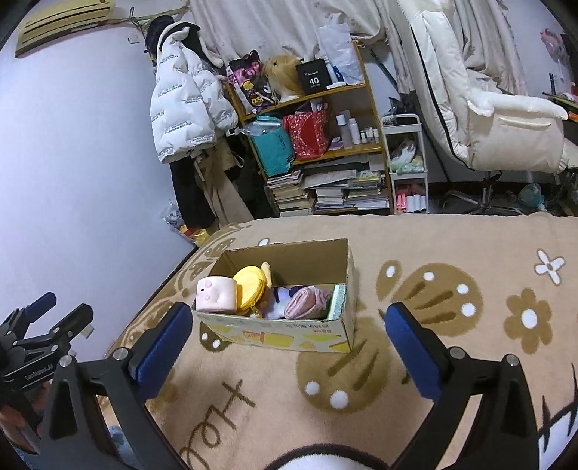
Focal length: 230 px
Prompt: Can you estimate how far the pink cube plush seen at (x=216, y=295) is from the surface at (x=155, y=225)?
(A) 48.4 inches (B) 22.8 inches
Response: A

Prompt: Not the pixel distance, the real one: how far is the purple-and-white toy seen at (x=280, y=295) from the surface at (x=197, y=217)?
(A) 19.6 inches (B) 9.2 inches (C) 41.6 inches
Response: C

Prompt: How far is the pink cube plush seen at (x=216, y=295) from me, looking through this camera?
(A) 7.8 inches (B) 12.7 inches
Response: B

Prompt: does the yellow plush seen at (x=249, y=289) sit further than 10 inches away from the lens
(A) Yes (B) No
Response: A

Prompt: what is distance between the rolled pink cloth seen at (x=307, y=302) and the yellow plush seen at (x=249, y=289)
(A) 7.9 inches (B) 4.9 inches (C) 3.1 inches (D) 12.7 inches
Response: B

Prompt: Is the purple-and-white toy seen at (x=280, y=295) further away from the camera than the rolled pink cloth seen at (x=307, y=302)?
(A) Yes (B) No
Response: A

